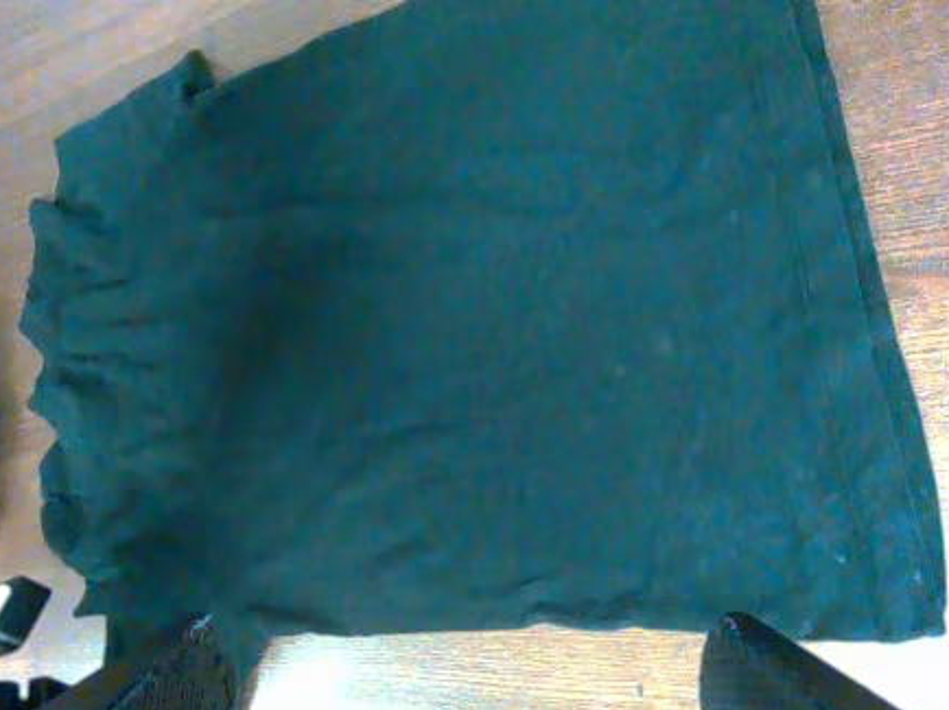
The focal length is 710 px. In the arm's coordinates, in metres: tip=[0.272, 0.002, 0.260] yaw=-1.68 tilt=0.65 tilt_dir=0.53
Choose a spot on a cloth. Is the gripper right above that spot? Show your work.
Cloth: at (475, 383)
Going straight down, the gripper lands at: (694, 505)
Gap right in the picture ≈ -0.115 m
Gap up in the picture ≈ 0.063 m
Picture right, in the arm's axes = (cos(yaw), sin(yaw)) = (cos(-1.68), sin(-1.68)) = (-0.109, -0.994)
Picture up, in the arm's axes = (-sin(yaw), cos(yaw)) = (0.994, -0.109)
Move = gap right × picture right + gap up × picture up = -0.115 × (-0.109, -0.994) + 0.063 × (0.994, -0.109) = (0.075, 0.107) m
Goal = tip + move = (0.272, 0.002) + (0.075, 0.107) = (0.347, 0.109) m
Length of the move = √(0.075² + 0.107²) = 0.131 m
Lined up (within 0.02 m)? 0.131 ≥ 0.02, so no
